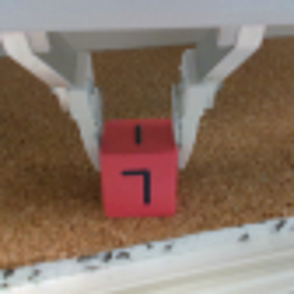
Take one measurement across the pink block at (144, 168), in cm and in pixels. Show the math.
Actual size ~ 3.4 cm
Opposite edges: (103, 168), (176, 168)
Apparent size = 176 - 103 = 73 px
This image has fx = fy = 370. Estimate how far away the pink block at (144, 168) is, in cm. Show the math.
Depth = focal length * actual size / apparent size = 370 * 3.4 / 73 = 17.2 cm
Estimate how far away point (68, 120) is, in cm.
25.7
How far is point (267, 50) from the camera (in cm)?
39.5
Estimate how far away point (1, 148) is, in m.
0.23
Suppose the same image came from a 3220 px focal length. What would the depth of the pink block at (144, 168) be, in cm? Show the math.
Depth = focal length * actual size / apparent size = 3220 * 3.4 / 73 = 150.0 cm
